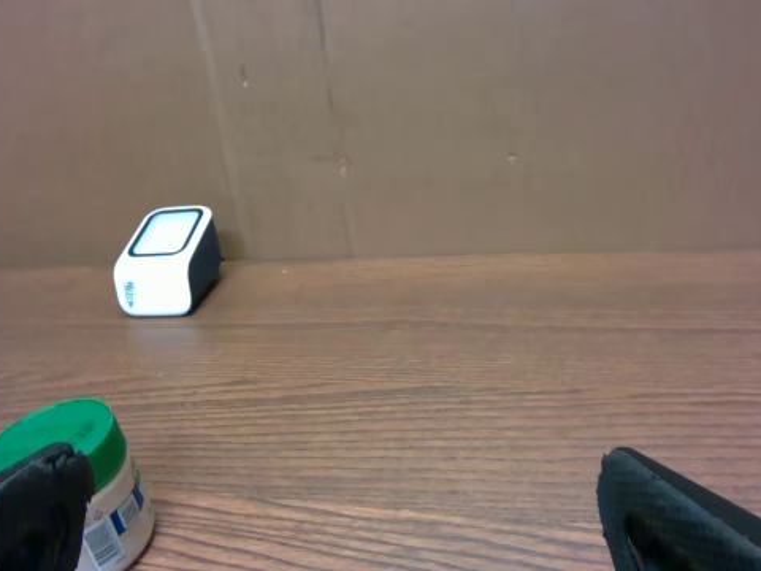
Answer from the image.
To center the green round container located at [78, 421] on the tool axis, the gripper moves 15 cm left and 11 cm down.
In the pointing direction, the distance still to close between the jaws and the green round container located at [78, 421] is 15 cm.
